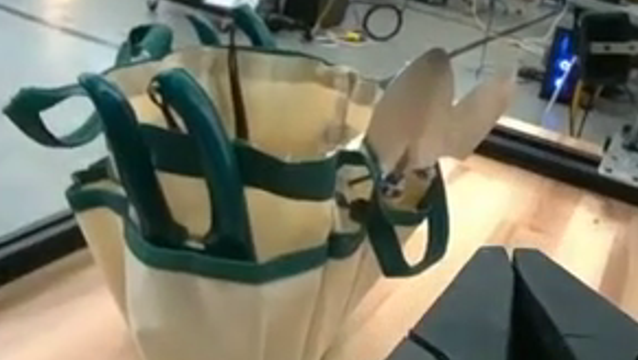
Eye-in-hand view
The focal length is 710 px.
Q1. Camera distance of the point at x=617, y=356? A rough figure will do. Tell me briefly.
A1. Seen from the camera, the point at x=617, y=356 lies at a depth of 0.07 metres.

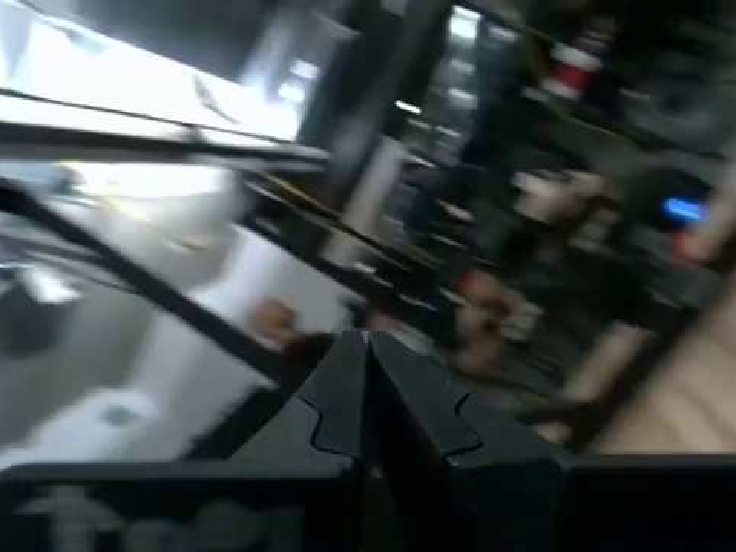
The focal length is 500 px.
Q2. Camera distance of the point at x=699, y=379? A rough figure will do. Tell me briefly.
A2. Seen from the camera, the point at x=699, y=379 lies at a depth of 0.60 metres.

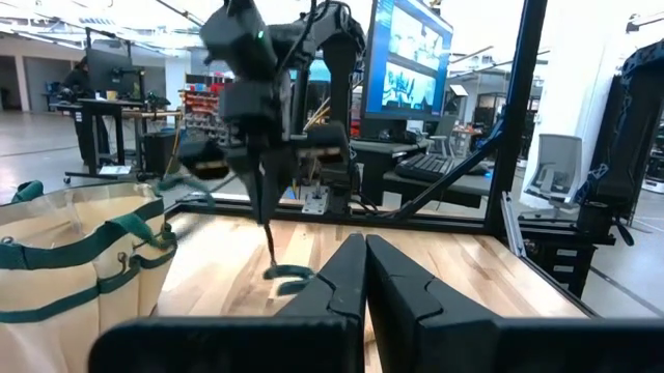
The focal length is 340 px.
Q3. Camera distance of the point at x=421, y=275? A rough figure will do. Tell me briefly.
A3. Seen from the camera, the point at x=421, y=275 lies at a depth of 0.08 metres.

